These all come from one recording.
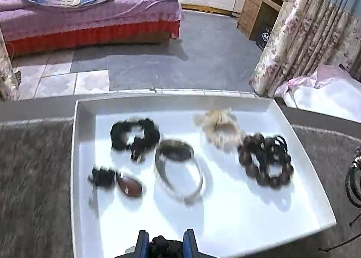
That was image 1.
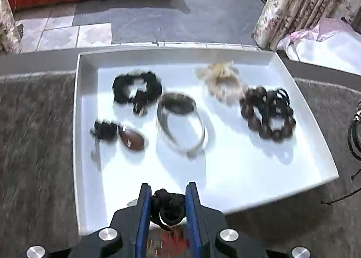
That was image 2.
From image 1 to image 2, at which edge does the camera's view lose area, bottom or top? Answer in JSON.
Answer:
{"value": "top"}
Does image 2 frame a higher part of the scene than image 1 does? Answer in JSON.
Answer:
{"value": "no"}
